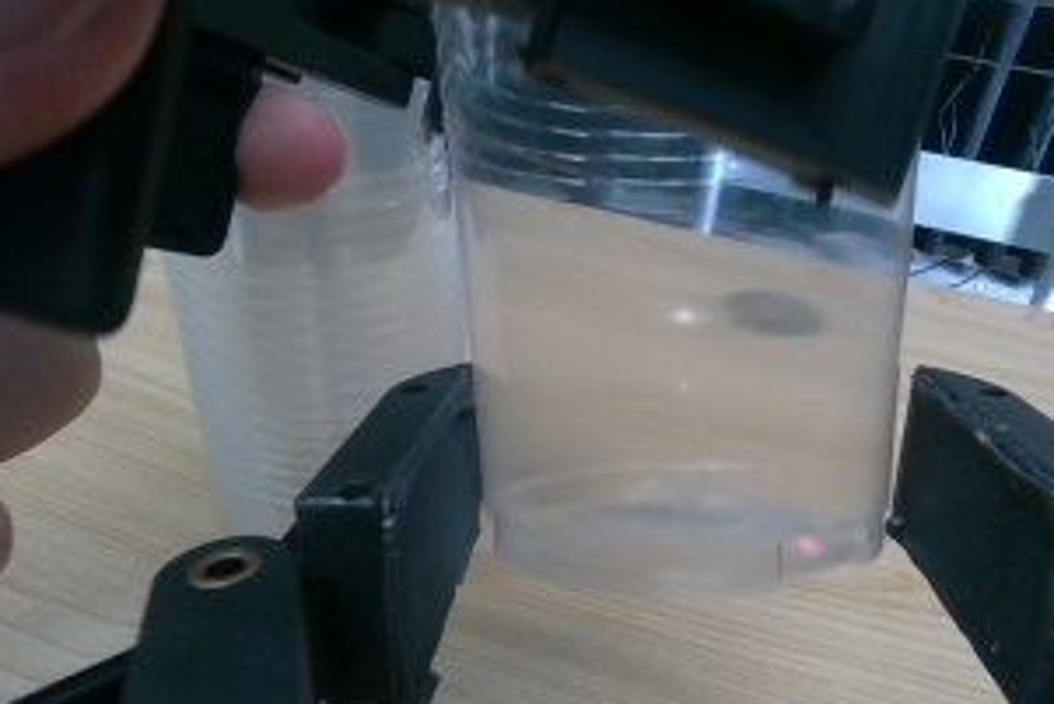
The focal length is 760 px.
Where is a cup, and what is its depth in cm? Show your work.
Location: (691, 292)
Opposite edges: (470, 301), (901, 301)
Size in pixels = 901 - 470 = 431 px
Actual size ~ 4.9 cm
Distance from the camera = focal length * actual size / size in pixels = 760 * 4.9 / 431 = 8.6 cm
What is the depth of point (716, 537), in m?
0.085
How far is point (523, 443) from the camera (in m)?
0.090
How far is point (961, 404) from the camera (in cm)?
9.3
